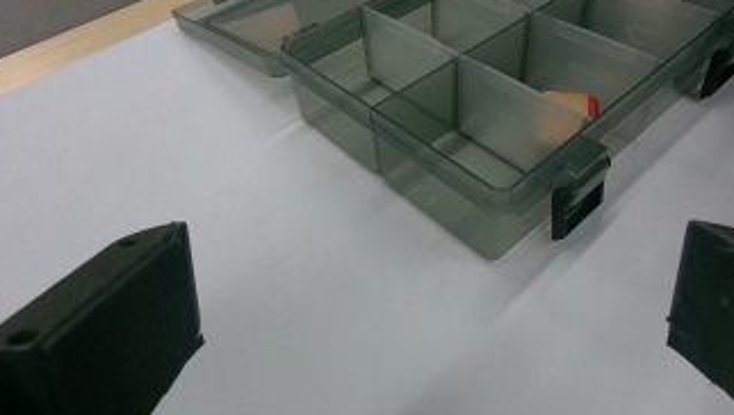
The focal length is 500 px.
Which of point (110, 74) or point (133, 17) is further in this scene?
point (133, 17)

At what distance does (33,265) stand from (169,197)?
0.193 feet

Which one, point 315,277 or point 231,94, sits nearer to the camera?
point 315,277

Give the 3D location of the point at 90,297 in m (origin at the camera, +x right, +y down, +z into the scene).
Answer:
(-0.038, 0.012, 0.071)

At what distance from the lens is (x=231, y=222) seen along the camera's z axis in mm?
214

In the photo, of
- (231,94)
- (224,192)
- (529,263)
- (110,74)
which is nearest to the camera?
(529,263)

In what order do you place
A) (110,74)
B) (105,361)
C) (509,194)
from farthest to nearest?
1. (110,74)
2. (509,194)
3. (105,361)

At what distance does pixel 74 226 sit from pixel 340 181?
0.118 metres

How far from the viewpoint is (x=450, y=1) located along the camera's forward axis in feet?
0.838

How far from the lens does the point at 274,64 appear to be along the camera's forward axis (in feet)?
0.896

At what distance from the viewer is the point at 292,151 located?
0.786 feet

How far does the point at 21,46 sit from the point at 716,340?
86.30 inches

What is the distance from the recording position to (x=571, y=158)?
0.165m

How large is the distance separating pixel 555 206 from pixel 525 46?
0.095 m

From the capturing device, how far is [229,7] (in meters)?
0.333

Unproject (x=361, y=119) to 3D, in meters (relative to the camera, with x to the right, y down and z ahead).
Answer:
(-0.002, -0.034, 0.192)

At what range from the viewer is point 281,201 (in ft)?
0.717

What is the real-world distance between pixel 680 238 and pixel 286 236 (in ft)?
0.512

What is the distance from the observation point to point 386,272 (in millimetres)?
188

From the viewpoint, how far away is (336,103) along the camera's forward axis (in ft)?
0.661

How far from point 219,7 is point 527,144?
24.0 cm

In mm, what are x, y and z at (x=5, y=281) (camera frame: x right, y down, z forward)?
(-145, 30, 206)

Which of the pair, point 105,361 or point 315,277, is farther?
point 315,277
